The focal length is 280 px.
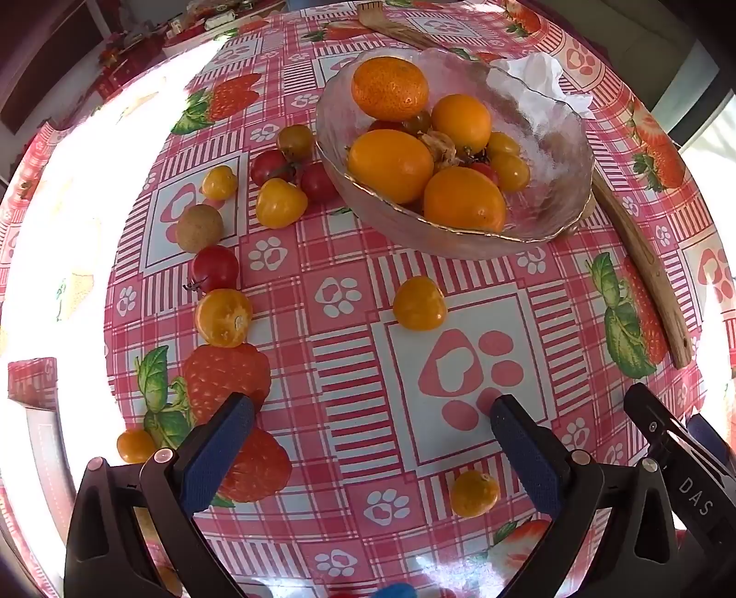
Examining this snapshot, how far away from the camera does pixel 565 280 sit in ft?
0.401

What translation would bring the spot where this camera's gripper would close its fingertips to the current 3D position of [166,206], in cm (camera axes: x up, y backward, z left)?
(10.2, -0.5, 12.8)

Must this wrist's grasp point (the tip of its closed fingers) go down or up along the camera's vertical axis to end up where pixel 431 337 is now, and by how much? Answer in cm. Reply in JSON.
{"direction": "up", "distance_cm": 2.5}

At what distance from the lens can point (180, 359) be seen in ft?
0.374

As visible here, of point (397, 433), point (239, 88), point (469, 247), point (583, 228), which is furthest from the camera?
point (239, 88)

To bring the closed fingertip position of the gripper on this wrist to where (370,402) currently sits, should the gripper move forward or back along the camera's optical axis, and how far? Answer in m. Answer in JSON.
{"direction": "back", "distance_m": 0.020}

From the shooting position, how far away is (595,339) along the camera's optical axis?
11.5 centimetres

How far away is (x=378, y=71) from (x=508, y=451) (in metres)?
0.164

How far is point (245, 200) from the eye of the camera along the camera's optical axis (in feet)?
0.439

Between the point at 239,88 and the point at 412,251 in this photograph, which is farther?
the point at 239,88

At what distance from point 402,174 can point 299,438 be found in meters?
0.114

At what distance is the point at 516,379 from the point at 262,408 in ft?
0.363

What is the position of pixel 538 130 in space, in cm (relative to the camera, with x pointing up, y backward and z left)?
(10.4, -11.6, -9.6)

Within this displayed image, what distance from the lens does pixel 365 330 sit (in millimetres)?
117

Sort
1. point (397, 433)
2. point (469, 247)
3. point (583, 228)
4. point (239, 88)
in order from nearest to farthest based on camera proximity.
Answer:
point (469, 247), point (397, 433), point (583, 228), point (239, 88)

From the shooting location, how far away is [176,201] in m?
0.136

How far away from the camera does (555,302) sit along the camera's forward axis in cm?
12.0

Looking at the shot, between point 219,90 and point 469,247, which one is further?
point 219,90

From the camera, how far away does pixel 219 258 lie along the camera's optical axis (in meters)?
0.107

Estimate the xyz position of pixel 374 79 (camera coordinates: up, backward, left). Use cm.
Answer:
(10.2, -9.3, -0.1)

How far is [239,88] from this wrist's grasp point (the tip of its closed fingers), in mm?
252

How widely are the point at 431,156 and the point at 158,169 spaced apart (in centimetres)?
18.8

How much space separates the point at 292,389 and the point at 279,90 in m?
0.210

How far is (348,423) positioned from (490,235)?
8.6 cm

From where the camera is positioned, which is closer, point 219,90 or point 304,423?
point 304,423

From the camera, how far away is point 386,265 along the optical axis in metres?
0.124

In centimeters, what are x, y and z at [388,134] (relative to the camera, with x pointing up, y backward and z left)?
(7.5, -10.2, -0.7)
